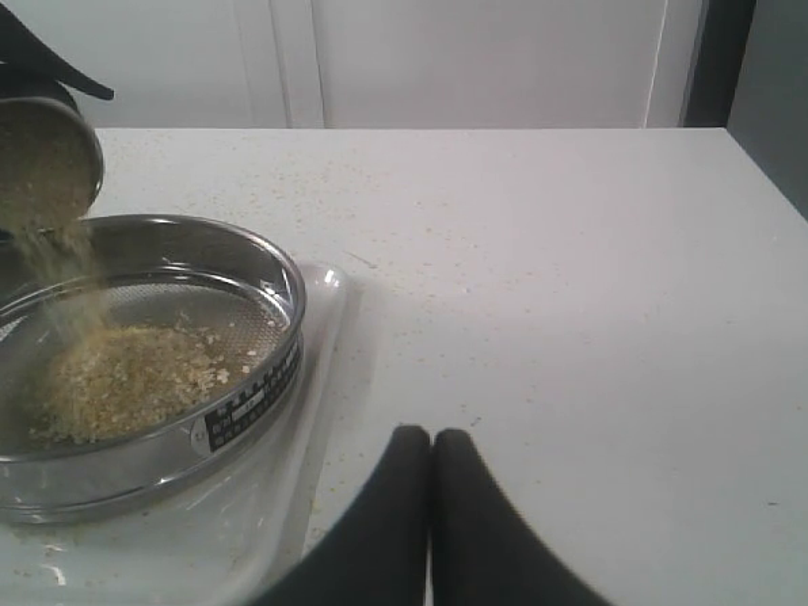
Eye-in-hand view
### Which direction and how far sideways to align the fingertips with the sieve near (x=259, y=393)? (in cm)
left 8.5

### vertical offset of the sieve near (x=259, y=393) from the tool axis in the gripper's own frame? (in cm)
down 9.3

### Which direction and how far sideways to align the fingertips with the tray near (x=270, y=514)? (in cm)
left 7.4

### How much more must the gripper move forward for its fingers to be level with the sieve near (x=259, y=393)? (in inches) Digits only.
7.9

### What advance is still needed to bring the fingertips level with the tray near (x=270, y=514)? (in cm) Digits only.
16.1

